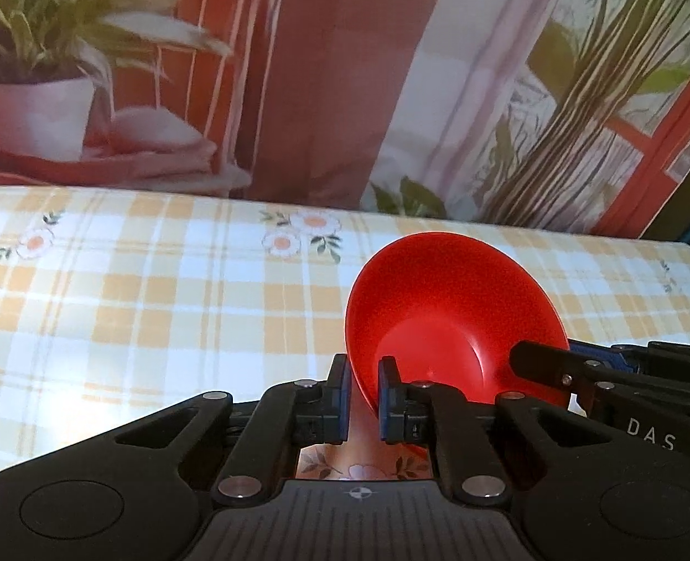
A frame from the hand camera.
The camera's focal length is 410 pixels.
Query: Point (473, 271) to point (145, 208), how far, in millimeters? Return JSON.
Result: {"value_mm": 252}
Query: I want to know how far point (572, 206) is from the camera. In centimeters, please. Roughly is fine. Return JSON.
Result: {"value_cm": 45}
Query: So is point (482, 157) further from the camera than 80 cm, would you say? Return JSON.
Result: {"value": false}
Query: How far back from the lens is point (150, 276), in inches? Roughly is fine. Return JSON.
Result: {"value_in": 10}
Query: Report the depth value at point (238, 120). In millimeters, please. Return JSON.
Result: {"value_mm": 351}
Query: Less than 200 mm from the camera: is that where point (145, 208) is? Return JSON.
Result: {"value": false}
